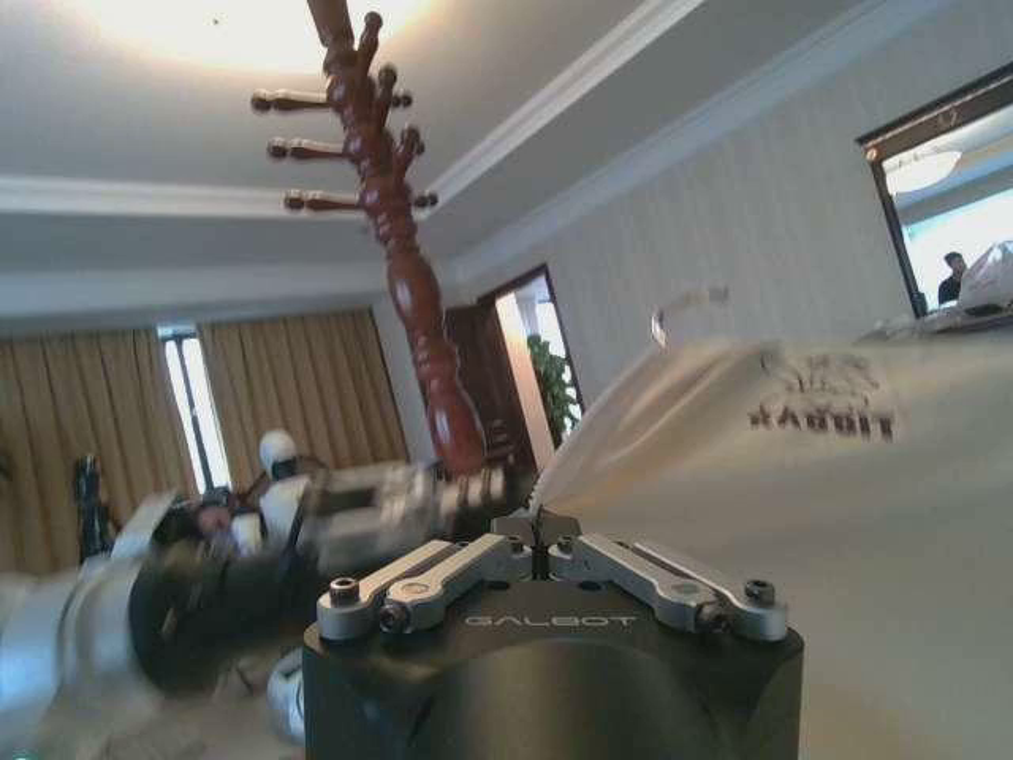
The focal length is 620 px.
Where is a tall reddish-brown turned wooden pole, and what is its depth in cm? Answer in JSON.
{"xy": [360, 98], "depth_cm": 99.1}
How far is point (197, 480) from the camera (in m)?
4.686
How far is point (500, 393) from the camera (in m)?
5.572
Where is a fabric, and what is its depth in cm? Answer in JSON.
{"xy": [307, 376], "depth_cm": 534.9}
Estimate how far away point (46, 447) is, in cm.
411.3
